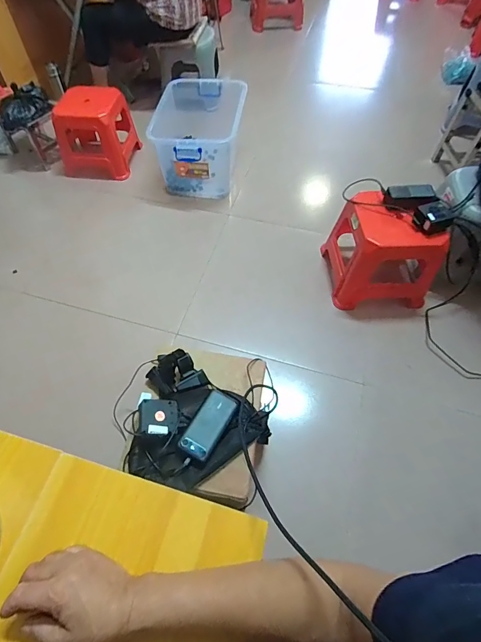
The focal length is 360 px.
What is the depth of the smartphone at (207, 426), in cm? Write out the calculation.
Opposite edges: (227, 395), (188, 457)
True size across the view ≈ 15.6 cm
Apparent size = sqrt((227 - 188)^2 + (457 - 395)^2) = 73 px
Distance from the camera = focal length * true size / apparent size = 360 * 15.6 / 73 = 76.9 cm
